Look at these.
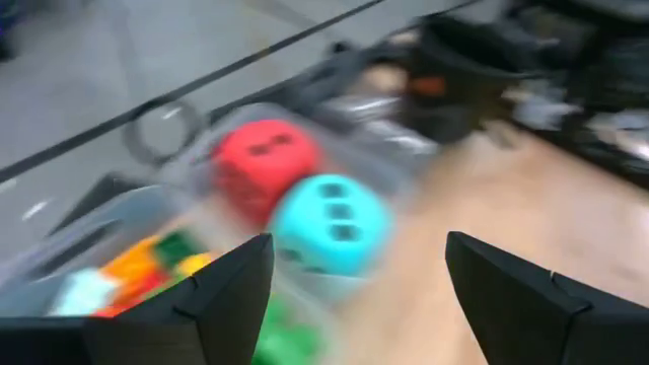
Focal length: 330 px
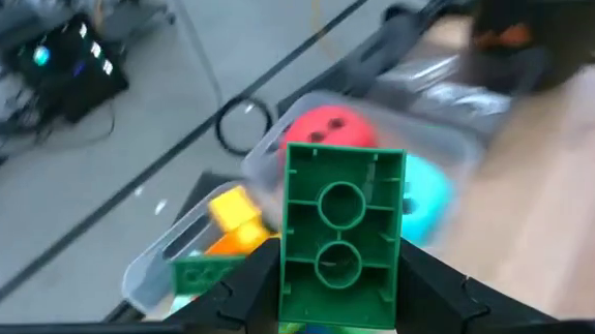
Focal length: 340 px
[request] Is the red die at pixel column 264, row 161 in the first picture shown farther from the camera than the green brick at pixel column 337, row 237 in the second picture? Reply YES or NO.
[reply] YES.
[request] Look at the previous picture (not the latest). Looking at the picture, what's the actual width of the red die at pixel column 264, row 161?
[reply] 9.9 cm.
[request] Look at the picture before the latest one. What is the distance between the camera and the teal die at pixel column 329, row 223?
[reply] 26.2 cm.
